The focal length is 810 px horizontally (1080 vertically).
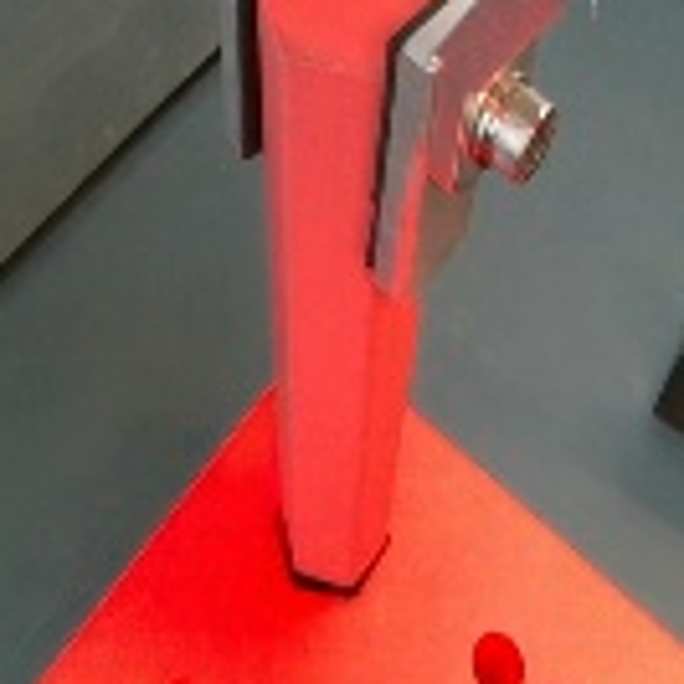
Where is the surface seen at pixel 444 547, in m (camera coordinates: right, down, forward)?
(0.031, 0.047, 0.249)

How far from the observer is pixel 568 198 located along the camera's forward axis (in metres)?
0.390

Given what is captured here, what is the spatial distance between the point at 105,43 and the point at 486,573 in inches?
10.04

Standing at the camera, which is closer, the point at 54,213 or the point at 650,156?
the point at 54,213

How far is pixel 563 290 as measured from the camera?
0.364 meters

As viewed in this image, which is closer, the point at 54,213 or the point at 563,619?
the point at 563,619

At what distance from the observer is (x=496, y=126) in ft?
0.366

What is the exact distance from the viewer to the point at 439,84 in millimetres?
109

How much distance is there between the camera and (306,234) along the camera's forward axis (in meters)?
0.141

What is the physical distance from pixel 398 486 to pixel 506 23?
0.161m

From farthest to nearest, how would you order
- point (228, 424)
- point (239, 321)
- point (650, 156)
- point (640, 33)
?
point (640, 33) → point (650, 156) → point (239, 321) → point (228, 424)

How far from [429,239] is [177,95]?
0.304 meters

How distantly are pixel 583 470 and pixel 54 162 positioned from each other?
0.248 meters

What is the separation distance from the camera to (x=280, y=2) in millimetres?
125

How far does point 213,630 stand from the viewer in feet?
0.761

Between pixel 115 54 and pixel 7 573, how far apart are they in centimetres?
19.0

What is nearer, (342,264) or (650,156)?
(342,264)

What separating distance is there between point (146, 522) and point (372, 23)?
21.2 cm

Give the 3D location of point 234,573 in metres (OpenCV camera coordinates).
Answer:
(-0.033, 0.052, 0.240)

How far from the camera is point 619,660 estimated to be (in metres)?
0.236

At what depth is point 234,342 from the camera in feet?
1.114

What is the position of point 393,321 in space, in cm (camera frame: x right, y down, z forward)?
(1.0, -0.3, 15.9)

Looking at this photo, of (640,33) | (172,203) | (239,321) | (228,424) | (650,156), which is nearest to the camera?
(228,424)
